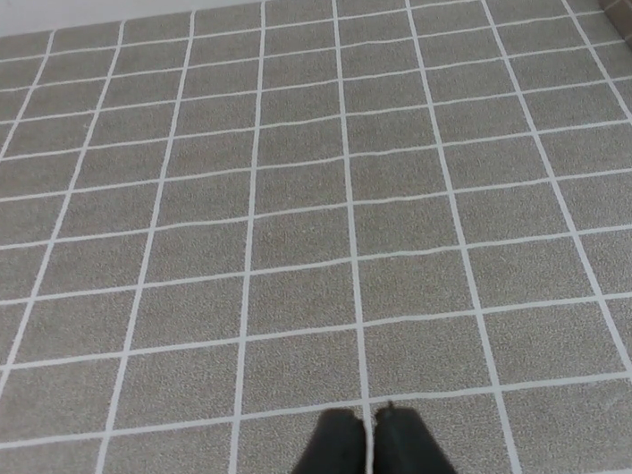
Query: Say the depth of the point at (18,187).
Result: 16.8 inches
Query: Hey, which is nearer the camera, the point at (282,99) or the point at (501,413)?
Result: the point at (501,413)
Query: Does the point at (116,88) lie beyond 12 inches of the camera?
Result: yes
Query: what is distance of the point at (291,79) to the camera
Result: 18.8 inches
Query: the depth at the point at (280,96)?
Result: 18.4 inches
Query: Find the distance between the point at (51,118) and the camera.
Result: 18.8 inches
